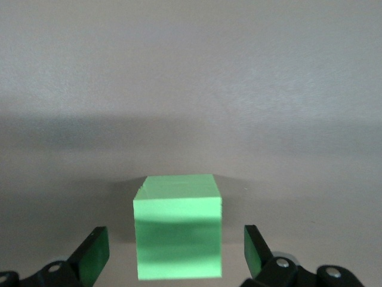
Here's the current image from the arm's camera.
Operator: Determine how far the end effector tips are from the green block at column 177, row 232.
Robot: 0.5 centimeters
